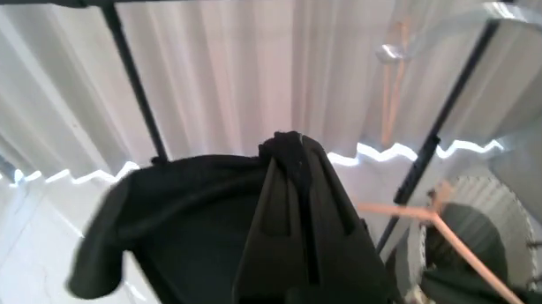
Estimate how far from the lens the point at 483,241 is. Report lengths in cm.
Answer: 107.8 cm or so.
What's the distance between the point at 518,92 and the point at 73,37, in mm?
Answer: Around 1804 mm, point to point.
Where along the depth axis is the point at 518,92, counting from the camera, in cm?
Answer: The depth is 126.3 cm.
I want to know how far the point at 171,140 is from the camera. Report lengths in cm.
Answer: It's about 141.5 cm away.
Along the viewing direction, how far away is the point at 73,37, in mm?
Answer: 1000 mm or so.
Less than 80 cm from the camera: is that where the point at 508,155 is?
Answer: no
